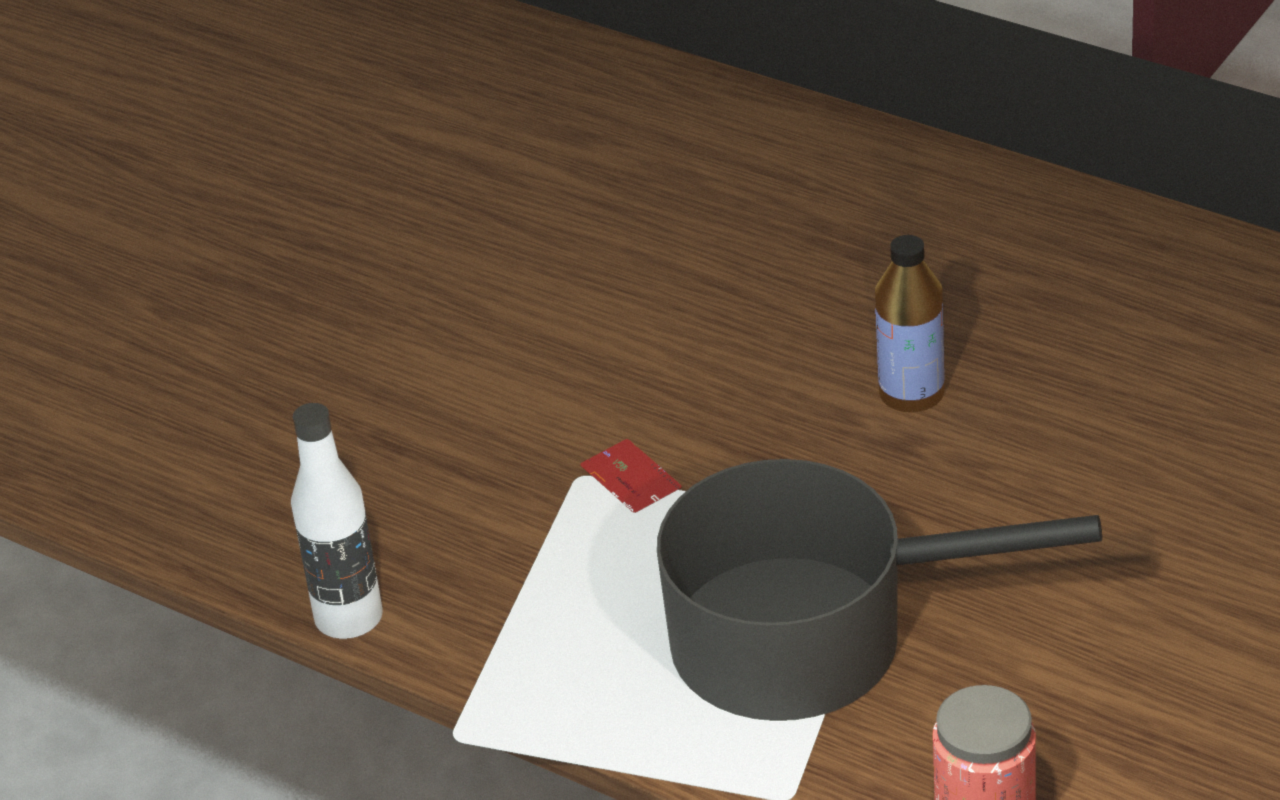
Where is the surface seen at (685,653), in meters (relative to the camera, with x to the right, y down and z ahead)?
(0.038, 0.211, 2.767)

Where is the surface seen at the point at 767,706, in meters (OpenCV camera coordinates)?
(0.105, 0.253, 2.749)

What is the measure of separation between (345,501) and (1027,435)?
637 mm

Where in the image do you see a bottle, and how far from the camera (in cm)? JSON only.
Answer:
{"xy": [909, 330], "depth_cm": 297.7}

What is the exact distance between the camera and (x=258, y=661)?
3.891 m

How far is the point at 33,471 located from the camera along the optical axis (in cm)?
307.2

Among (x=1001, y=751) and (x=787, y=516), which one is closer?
(x=1001, y=751)

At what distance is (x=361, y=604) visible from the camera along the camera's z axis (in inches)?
112.44

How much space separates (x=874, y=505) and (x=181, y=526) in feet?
2.110

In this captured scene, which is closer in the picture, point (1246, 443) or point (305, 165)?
point (1246, 443)

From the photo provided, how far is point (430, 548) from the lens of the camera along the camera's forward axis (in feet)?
9.686

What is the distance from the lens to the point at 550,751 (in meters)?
2.754

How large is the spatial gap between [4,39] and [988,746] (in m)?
1.567

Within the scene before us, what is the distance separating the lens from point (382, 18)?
3590mm

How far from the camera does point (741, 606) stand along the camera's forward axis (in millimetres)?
2860

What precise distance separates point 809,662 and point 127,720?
134.5 centimetres

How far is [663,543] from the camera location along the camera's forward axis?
2783mm

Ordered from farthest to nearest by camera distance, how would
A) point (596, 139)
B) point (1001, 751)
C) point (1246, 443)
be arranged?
point (596, 139) → point (1246, 443) → point (1001, 751)
